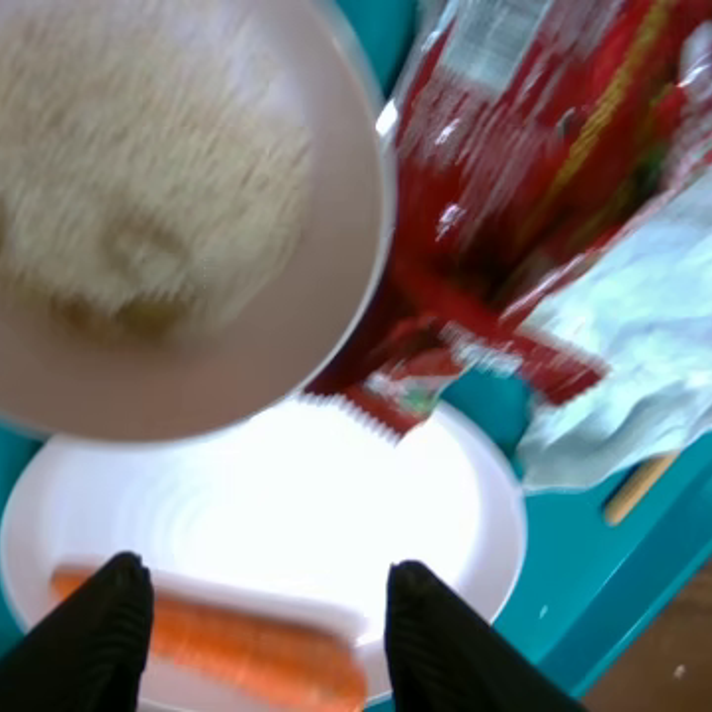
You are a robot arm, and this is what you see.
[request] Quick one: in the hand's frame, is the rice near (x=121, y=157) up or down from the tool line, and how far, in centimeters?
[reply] up: 4.7cm
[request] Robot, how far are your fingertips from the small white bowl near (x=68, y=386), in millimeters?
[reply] 95mm
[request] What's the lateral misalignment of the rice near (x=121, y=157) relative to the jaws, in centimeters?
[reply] left: 3.6cm
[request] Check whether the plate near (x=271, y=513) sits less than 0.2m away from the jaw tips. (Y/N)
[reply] Y
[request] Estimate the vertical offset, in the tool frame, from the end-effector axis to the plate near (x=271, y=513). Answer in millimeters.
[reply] down: 86mm
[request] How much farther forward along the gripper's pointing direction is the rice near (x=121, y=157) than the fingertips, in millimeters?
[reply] 93mm
